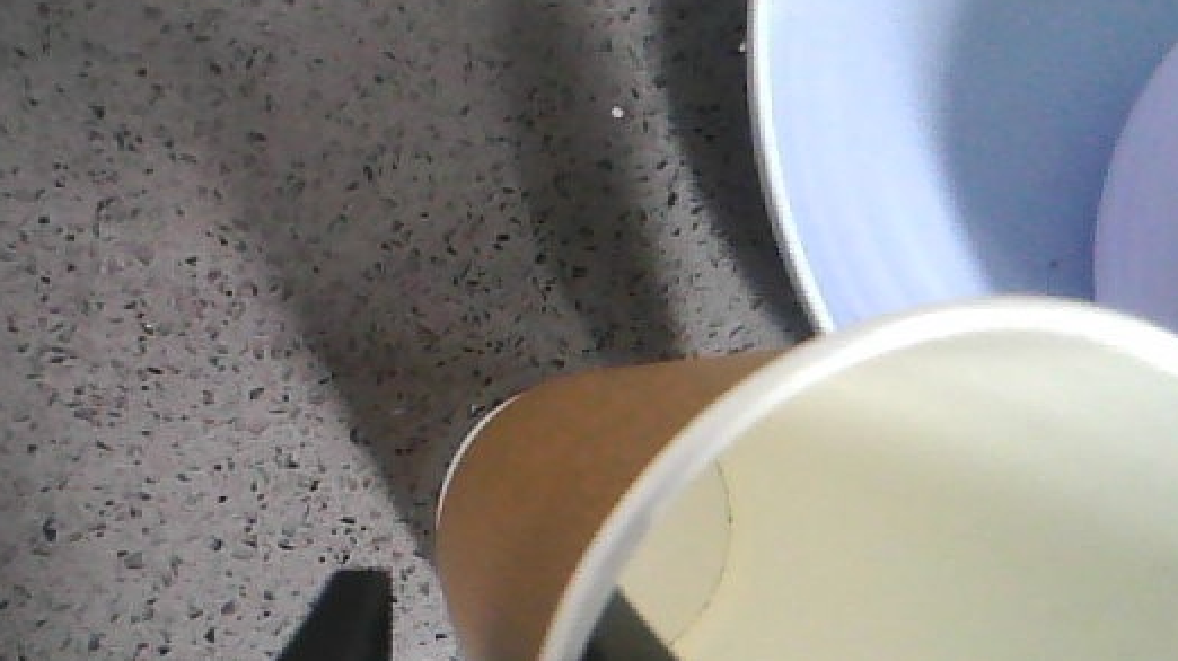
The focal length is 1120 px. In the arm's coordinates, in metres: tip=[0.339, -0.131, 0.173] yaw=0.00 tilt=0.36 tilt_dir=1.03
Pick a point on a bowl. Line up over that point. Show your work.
Bowl: pixel (964, 21)
Going straight down, the gripper lands at: (474, 634)
Error right in the picture ~ 0.110 m
Error up in the picture ~ 0.088 m
Picture right, in the arm's axes = (cos(yaw), sin(yaw)) = (cos(0.00), sin(0.00)) = (1.000, 0.000)
Picture up, in the arm's axes = (-sin(yaw), cos(yaw)) = (0.000, 1.000)
Move = error right * picture right + error up * picture up = 0.110 * (1.000, 0.000) + 0.088 * (0.000, 1.000) = (0.110, 0.088) m
Target = tip + move = (0.339, -0.131) + (0.110, 0.088) = (0.449, -0.043) m
Length of the move = sqrt(0.110**2 + 0.088**2) = 0.141 m
Lined up to begin with (within 0.02 m)? 0.141 >= 0.02, so no
